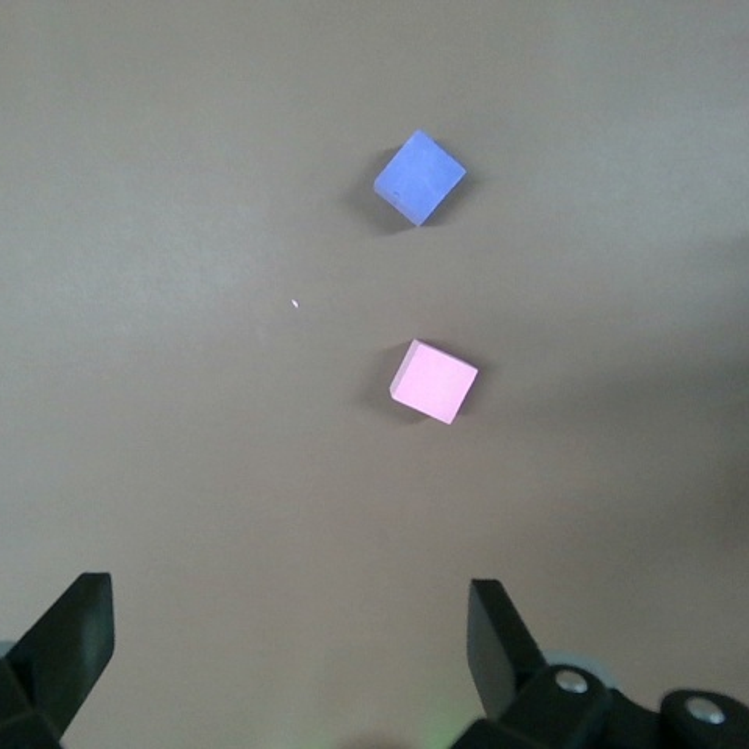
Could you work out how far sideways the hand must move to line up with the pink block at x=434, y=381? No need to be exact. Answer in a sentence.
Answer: I'd say 11 centimeters right.
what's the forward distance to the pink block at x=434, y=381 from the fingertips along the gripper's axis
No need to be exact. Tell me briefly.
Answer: Looks like 42 centimeters.
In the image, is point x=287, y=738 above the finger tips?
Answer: No.
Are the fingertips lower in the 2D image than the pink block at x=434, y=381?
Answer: Yes.
